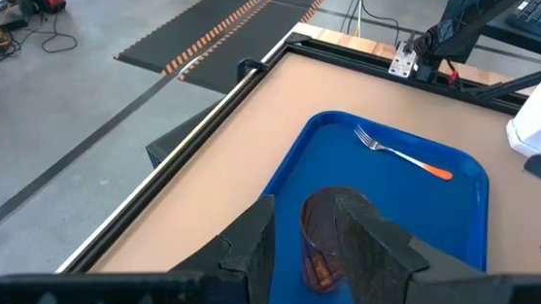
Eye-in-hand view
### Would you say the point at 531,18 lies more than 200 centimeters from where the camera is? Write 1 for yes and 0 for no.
0

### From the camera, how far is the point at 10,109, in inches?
The point at 10,109 sits about 77.7 inches away.

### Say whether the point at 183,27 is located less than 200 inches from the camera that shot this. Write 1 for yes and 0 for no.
1

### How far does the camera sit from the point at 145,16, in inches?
It's roughly 113.2 inches from the lens.

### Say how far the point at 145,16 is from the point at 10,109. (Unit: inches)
It's about 55.6 inches.

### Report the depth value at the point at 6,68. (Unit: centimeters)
I'd estimate 226.5 centimeters.

